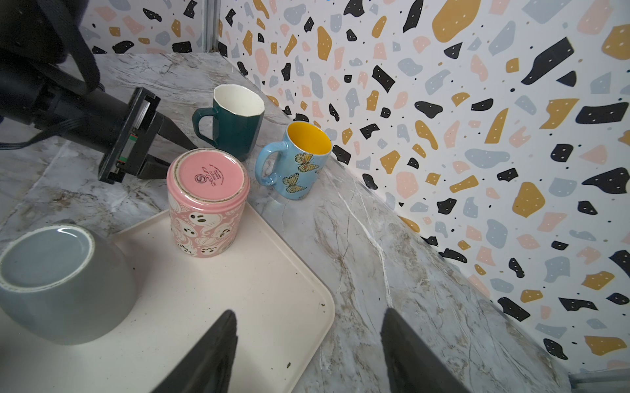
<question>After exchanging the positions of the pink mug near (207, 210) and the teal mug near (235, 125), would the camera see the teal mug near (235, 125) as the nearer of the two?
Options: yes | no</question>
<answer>yes</answer>
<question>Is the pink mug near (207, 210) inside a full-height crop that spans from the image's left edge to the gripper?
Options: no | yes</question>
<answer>yes</answer>
